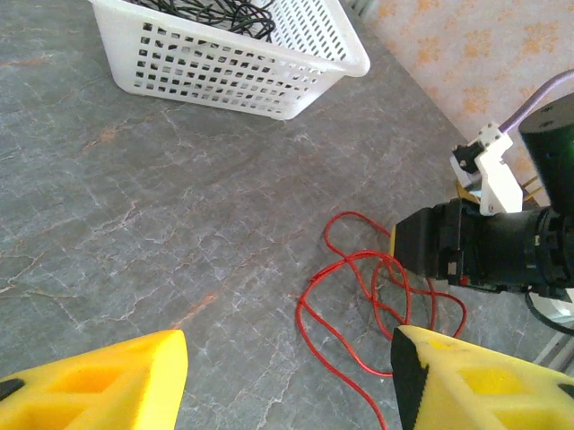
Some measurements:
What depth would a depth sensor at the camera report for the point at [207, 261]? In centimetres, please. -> 27.7 centimetres
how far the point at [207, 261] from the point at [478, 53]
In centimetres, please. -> 62.0 centimetres
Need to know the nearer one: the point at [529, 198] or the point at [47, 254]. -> the point at [47, 254]
